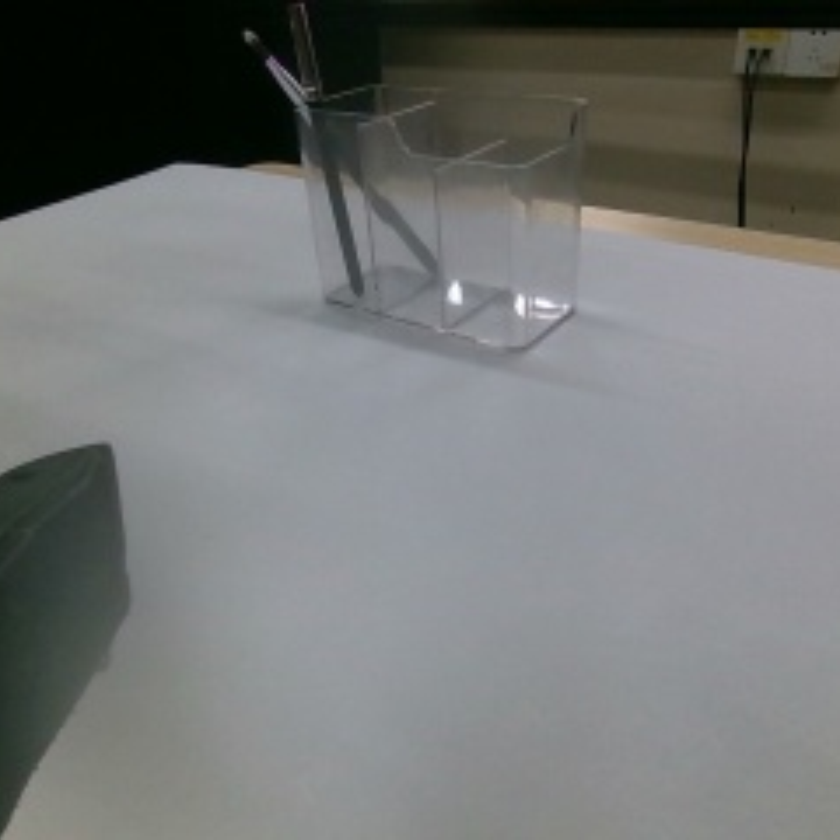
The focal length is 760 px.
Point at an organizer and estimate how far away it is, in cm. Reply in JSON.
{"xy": [446, 211], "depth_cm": 33.1}
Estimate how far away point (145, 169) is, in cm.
105.1
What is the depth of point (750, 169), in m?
1.401
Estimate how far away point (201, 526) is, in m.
0.259
